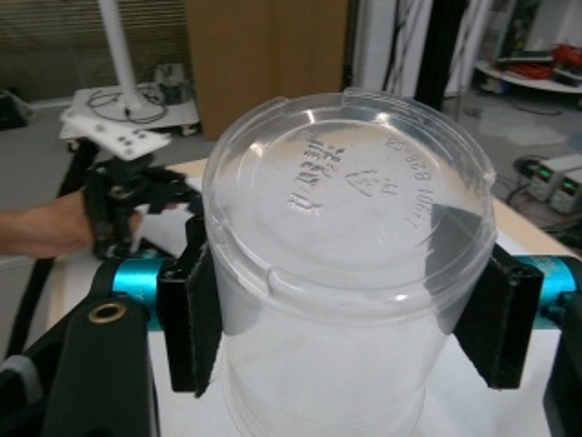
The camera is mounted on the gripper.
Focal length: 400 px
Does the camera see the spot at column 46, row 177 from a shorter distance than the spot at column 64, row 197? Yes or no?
no

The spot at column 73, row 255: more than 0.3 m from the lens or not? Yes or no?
yes

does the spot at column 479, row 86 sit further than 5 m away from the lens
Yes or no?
no

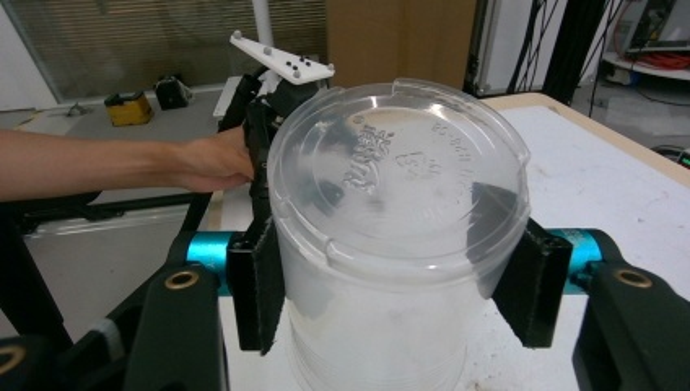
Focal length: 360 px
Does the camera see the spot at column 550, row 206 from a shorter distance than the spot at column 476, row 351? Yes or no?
no

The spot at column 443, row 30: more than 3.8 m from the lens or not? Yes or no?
no

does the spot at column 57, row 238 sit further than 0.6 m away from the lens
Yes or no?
yes

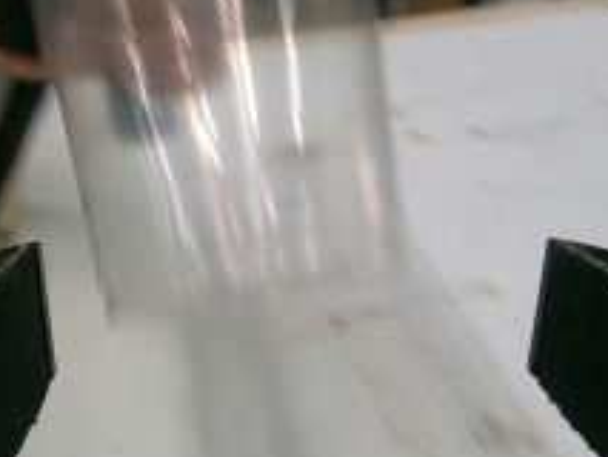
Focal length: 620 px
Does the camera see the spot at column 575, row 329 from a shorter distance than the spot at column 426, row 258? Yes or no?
yes

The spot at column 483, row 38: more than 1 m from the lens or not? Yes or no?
no

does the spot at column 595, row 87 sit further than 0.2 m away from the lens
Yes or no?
yes

